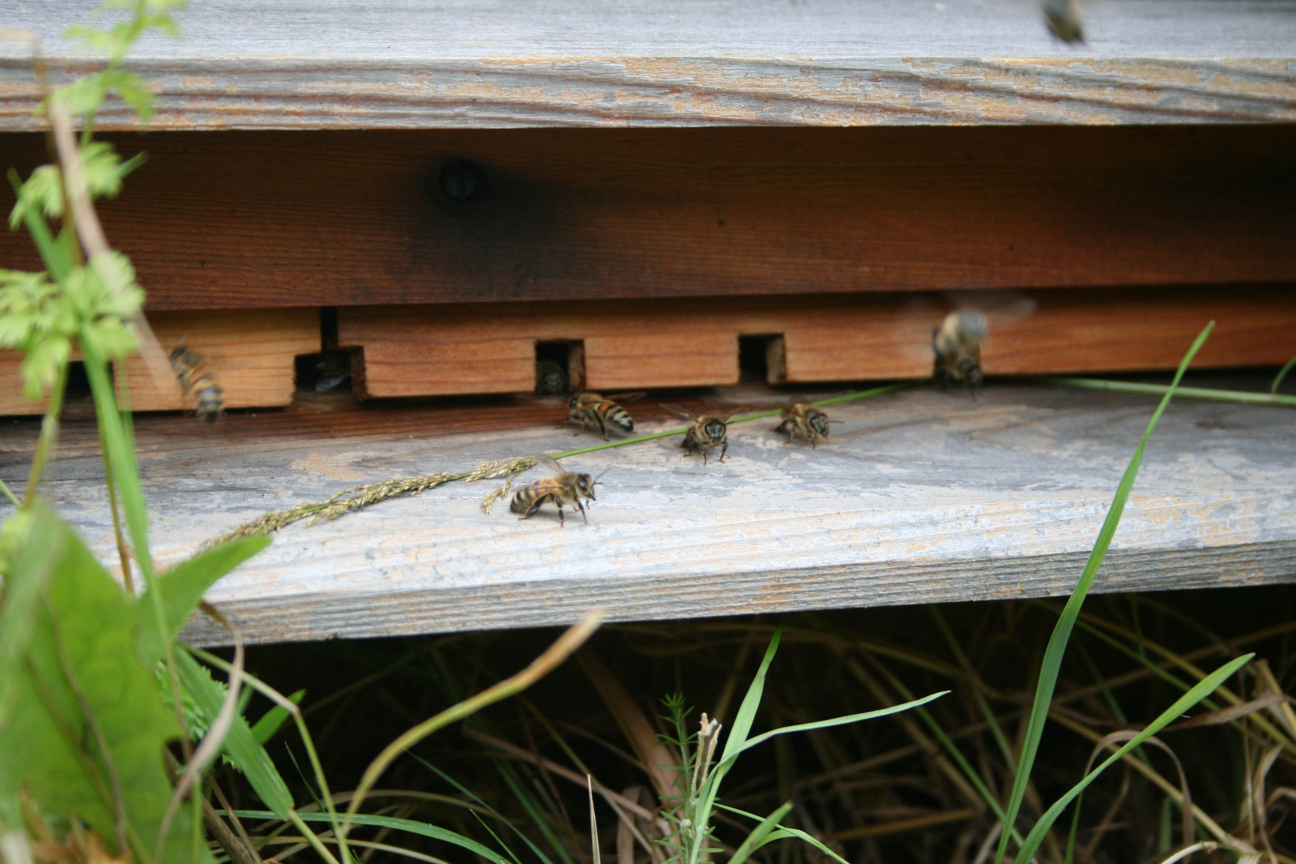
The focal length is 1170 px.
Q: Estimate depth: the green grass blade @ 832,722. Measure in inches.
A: 6.7 inches
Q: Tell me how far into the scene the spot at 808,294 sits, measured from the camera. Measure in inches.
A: 9.8 inches
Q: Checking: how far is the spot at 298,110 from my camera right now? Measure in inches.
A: 6.9 inches
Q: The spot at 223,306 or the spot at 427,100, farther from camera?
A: the spot at 223,306
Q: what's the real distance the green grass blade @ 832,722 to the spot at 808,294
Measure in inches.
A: 4.2 inches
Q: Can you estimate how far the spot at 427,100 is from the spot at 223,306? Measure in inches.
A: 2.5 inches
